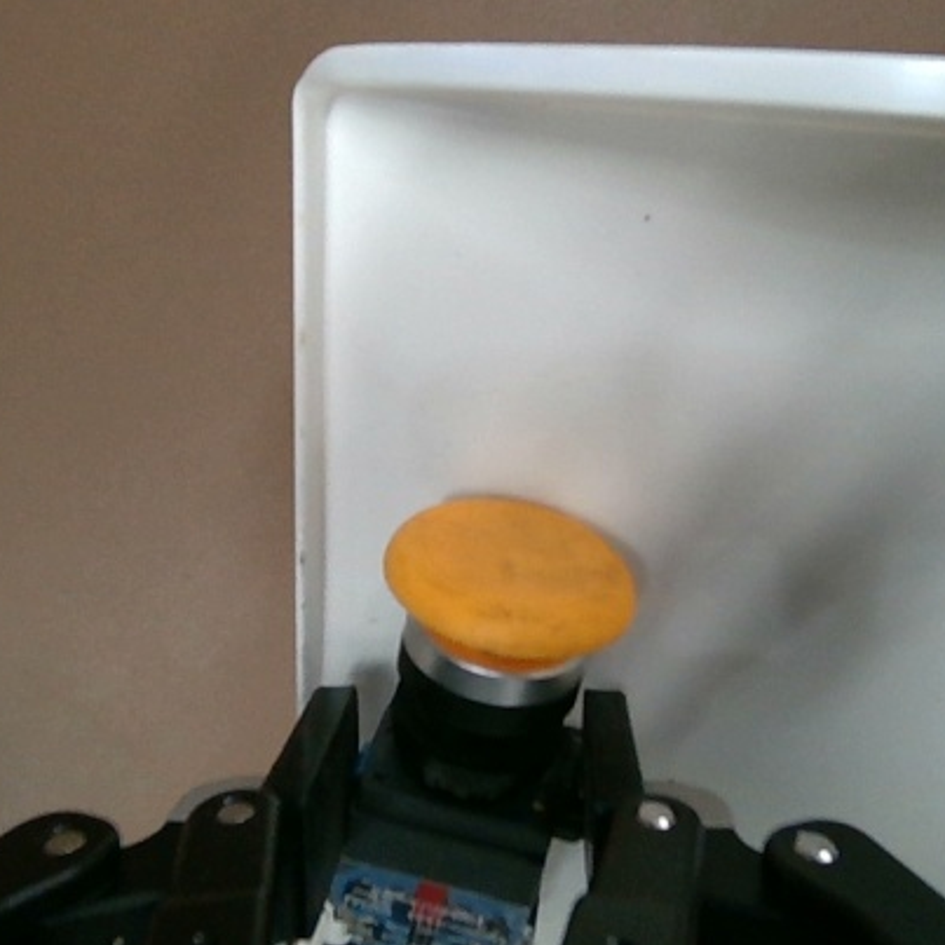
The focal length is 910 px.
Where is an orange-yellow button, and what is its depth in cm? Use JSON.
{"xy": [514, 585], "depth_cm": 12.4}
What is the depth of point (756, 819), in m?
0.157
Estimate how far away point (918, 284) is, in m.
0.118
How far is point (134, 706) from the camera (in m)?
0.452
